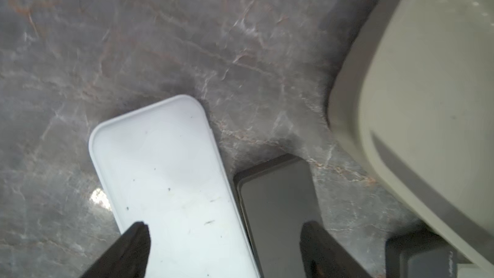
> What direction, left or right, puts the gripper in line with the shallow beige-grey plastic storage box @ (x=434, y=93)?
right
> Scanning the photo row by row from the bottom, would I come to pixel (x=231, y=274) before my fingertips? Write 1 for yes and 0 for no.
1
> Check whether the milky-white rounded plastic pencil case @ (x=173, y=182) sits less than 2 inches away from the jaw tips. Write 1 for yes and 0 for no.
0
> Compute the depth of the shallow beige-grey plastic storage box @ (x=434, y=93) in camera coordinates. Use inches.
10 inches
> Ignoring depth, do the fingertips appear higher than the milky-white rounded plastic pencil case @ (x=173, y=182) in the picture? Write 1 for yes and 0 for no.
0
